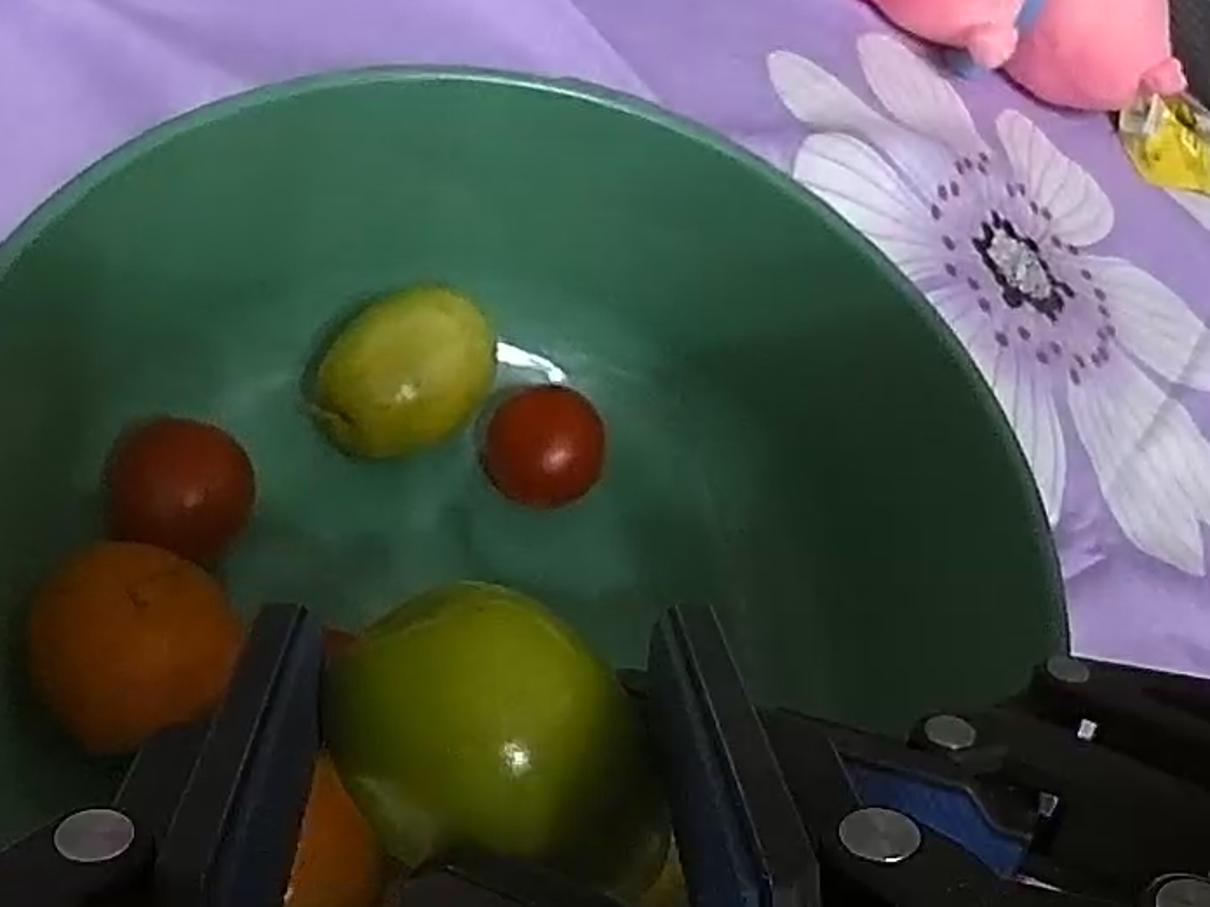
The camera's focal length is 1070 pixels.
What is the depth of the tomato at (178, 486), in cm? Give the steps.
Real size ≈ 3.2 cm
Endpoints: (106, 464), (251, 508)
Size in the image = √((251 − 106)² + (508 − 464)²) = 152 px
Depth = focal length × real size ÷ size in the image = 1070 × 3.2 ÷ 152 = 22.5 cm
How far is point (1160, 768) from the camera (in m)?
0.120
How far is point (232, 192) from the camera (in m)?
0.212
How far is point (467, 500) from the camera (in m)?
0.249
